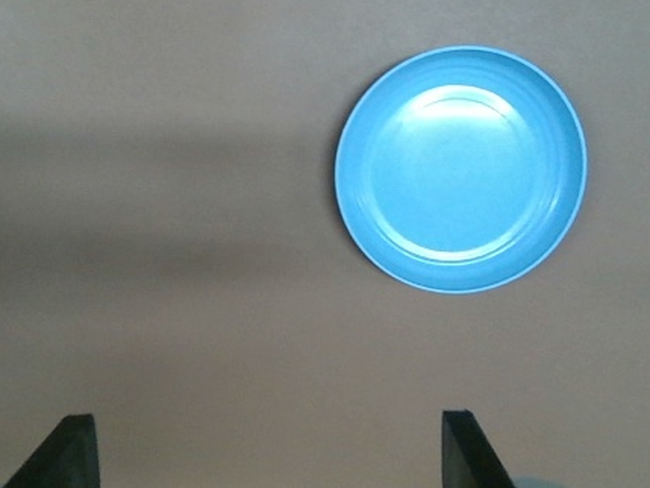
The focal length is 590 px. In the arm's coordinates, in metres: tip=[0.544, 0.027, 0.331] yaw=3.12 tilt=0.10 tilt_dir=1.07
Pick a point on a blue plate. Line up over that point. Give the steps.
Blue plate: at (462, 162)
Spot straight below the gripper: (309, 197)
Gap right in the image: about 0.126 m
Gap up in the image: about 0.028 m
Image right, in the arm's axes = (cos(yaw), sin(yaw)) = (cos(3.12), sin(3.12)) = (-1.000, 0.022)
Image up, in the arm's axes = (-sin(yaw), cos(yaw)) = (-0.022, -1.000)
Move = gap right * image right + gap up * image up = 0.126 * (-1.000, 0.022) + 0.028 * (-0.022, -1.000) = (-0.127, -0.025) m
New position = tip + move = (0.544, 0.027) + (-0.127, -0.025) = (0.417, 0.002) m
Distance to move = sqrt((-0.127)^2 + (-0.025)^2) = 0.129 m
Lined up to begin with (within 0.02 m)? 0.129 >= 0.02, so no
